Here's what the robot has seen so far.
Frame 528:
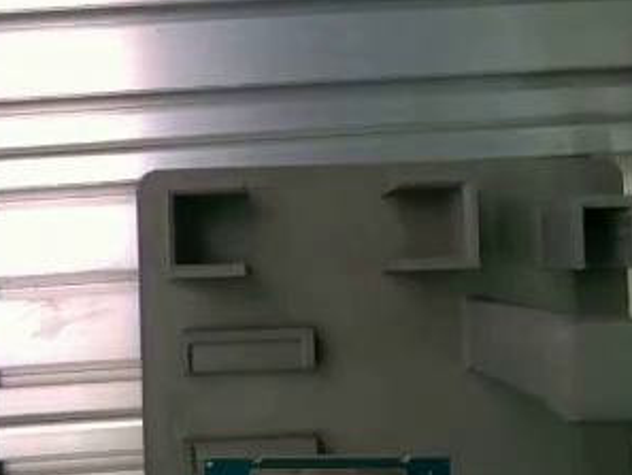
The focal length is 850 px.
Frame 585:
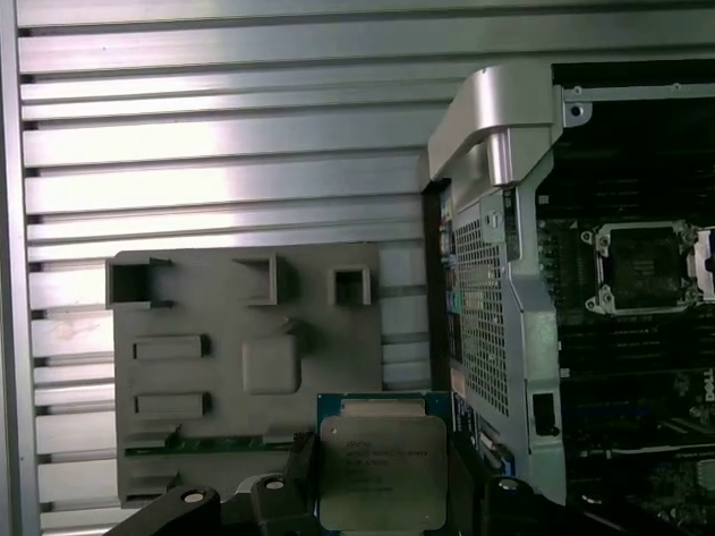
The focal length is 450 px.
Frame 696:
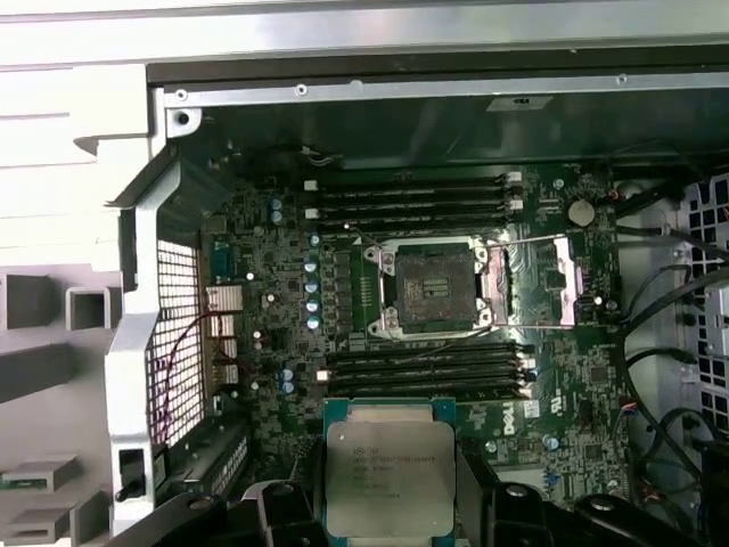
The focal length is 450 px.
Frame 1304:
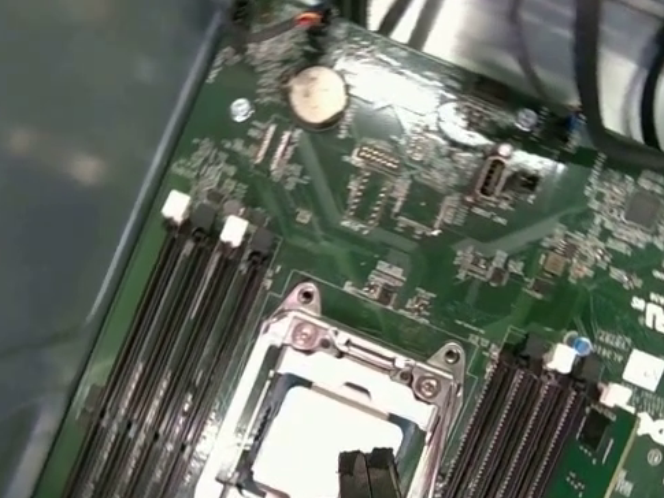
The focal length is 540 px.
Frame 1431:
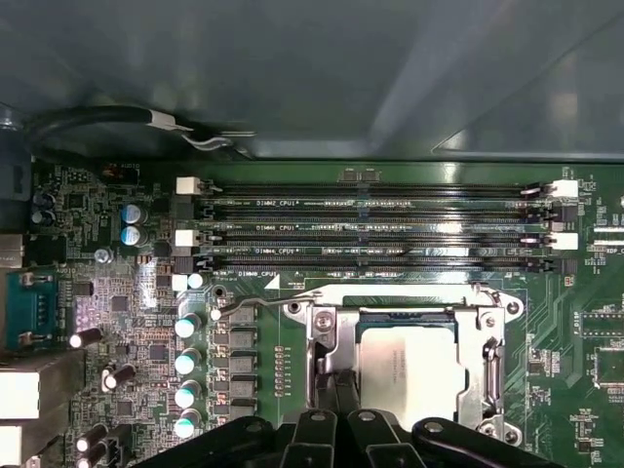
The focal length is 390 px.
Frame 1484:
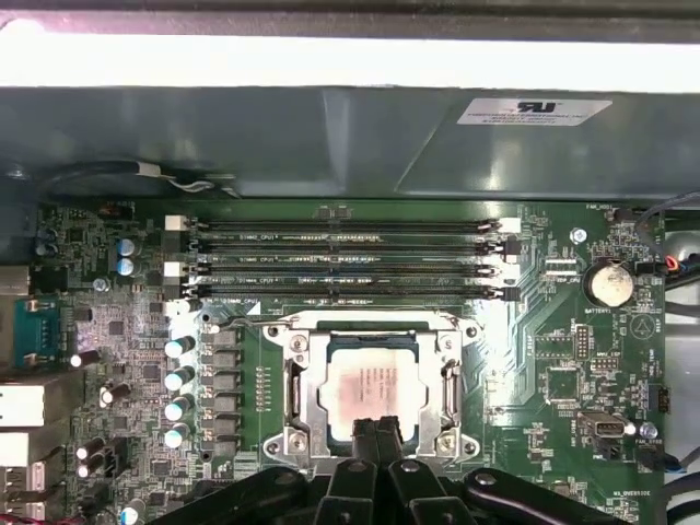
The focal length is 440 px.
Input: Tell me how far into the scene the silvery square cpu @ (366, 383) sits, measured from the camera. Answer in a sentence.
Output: The distance from the camera to the silvery square cpu @ (366, 383) is 200 millimetres.
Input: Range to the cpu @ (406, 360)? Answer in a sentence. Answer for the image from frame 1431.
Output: Seen from the camera, the cpu @ (406, 360) lies at a depth of 159 millimetres.
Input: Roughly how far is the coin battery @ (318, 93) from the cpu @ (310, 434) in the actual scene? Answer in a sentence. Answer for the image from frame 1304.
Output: As the crow flies, the coin battery @ (318, 93) to the cpu @ (310, 434) is 117 millimetres.
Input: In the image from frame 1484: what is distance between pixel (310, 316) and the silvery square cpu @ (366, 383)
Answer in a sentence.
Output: Measured in 3D, the distance from pixel (310, 316) to the silvery square cpu @ (366, 383) is 41 millimetres.
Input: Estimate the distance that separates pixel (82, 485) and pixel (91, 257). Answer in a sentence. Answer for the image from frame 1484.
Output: The estimated distance from pixel (91, 257) to pixel (82, 485) is 109 millimetres.
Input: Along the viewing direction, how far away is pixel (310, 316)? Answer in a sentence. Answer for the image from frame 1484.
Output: Judging by eye, pixel (310, 316) is 206 millimetres from the camera.
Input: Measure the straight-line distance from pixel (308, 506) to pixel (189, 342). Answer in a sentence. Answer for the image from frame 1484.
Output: Pixel (189, 342) lies at a distance from pixel (308, 506) of about 126 millimetres.
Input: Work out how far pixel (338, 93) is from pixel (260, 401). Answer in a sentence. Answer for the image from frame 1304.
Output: Measured in 3D, the distance from pixel (338, 93) to pixel (260, 401) is 111 millimetres.
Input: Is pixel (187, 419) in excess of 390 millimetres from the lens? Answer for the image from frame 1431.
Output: No.
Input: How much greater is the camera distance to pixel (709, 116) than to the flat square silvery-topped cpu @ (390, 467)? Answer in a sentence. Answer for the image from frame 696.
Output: The depth gap between the flat square silvery-topped cpu @ (390, 467) and the farther pixel (709, 116) is 92 millimetres.
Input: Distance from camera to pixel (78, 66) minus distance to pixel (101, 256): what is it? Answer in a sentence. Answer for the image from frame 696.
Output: Taking pixel (101, 256) as the reference, pixel (78, 66) is farther away by 152 millimetres.
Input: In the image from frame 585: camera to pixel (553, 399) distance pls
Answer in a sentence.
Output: Along the camera's viewing axis, pixel (553, 399) is 211 millimetres out.
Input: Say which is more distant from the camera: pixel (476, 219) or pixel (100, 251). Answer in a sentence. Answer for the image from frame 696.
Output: Of pixel (476, 219) and pixel (100, 251), the one sitting further away is pixel (476, 219).
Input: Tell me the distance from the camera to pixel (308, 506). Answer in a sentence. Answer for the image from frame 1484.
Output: In camera coordinates, pixel (308, 506) has a depth of 102 millimetres.
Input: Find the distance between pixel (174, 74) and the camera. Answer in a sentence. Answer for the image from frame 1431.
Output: Measured from the camera, pixel (174, 74) is 94 millimetres away.
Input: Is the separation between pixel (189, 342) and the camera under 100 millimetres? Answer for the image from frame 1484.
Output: No.
